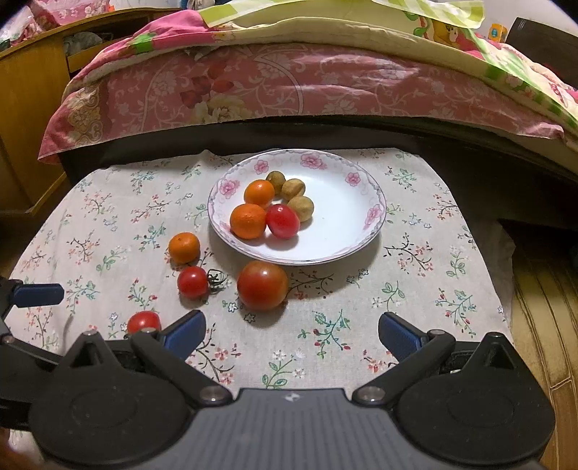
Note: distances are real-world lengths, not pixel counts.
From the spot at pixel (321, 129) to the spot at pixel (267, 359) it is 30.8 centimeters.
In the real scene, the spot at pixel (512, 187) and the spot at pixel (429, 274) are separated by 40.0 centimeters, point to point.
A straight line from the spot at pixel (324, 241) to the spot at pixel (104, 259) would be 24.8 centimeters long.
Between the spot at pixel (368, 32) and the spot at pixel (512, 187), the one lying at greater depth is the spot at pixel (512, 187).
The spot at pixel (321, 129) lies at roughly 35.4 centimeters from the camera.
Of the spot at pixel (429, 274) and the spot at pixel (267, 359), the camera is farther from the spot at pixel (429, 274).
